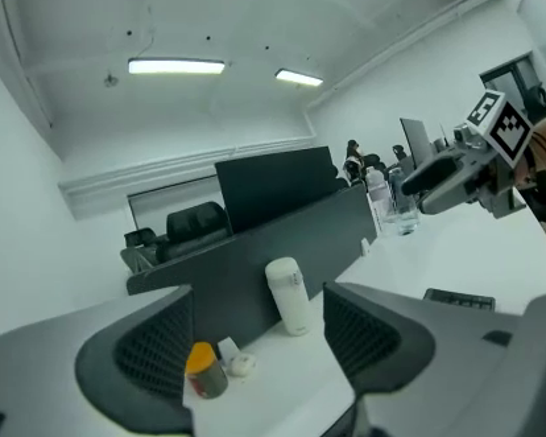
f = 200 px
Q: Depth reading at the spot at pixel (147, 131)? I need it in m.
A: 2.60
Q: Taking depth into account, what's the distance between the spot at pixel (193, 11) and the spot at pixel (362, 93)? I need it in m.
A: 3.52
Q: Does the spot at pixel (290, 119) sit beyond the 3 m mark from the camera? Reply YES or NO.
A: YES
Q: Distance between the spot at pixel (380, 137) and the spot at pixel (392, 77) please
I need it in m.
A: 1.24
Q: Please determine how far apart the spot at pixel (290, 119) and the spot at pixel (147, 131) are. I need it in m.
A: 3.21
